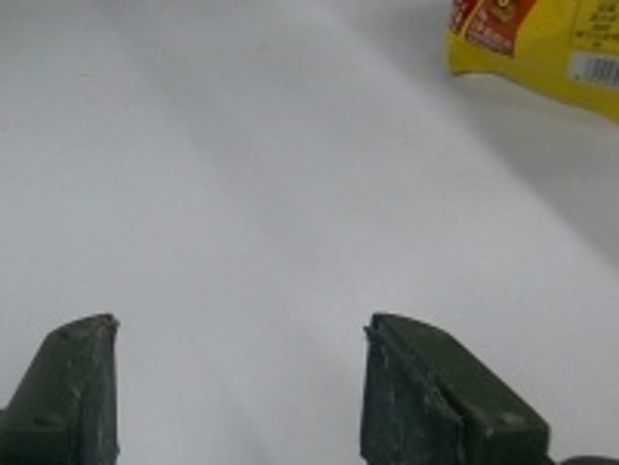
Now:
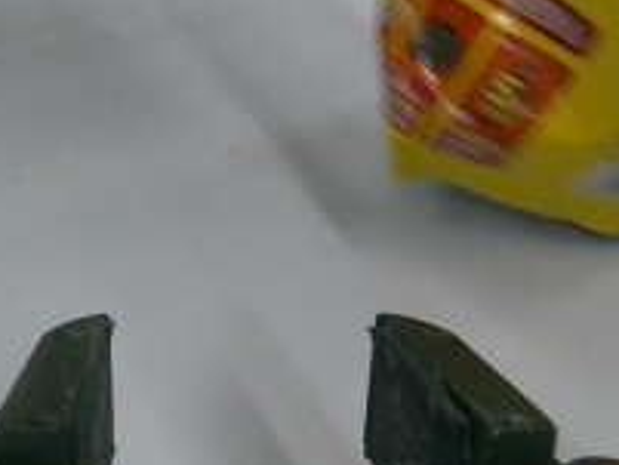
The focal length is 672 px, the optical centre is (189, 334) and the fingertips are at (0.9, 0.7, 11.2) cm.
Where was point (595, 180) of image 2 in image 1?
[576, 67]
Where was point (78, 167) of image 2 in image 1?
[140, 57]
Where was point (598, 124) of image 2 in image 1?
[559, 18]
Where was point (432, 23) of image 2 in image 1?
out of view
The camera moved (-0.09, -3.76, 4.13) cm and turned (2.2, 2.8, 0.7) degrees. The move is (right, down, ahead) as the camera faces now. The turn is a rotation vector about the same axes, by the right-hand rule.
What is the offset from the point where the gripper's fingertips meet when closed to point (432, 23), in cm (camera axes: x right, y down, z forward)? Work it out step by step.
Match in image 1: out of view, so can't triangulate
Depth by eye ≈ 13.9 cm
Right of the camera = (x − centre x) × depth / focal length = (432 − 189) × 13.9 / 672 = 5.0 cm
Down from the camera = (y − centre y) × depth / focal length = (23 − 334) × 13.9 / 672 = -6.4 cm
From the fingertips = (right, down, depth) − fingertips = (5.0, -6.4, 13.9) − (0.9, 0.7, 11.2) = (4.1, -7.1, 2.7) cm
Between the fingers? no
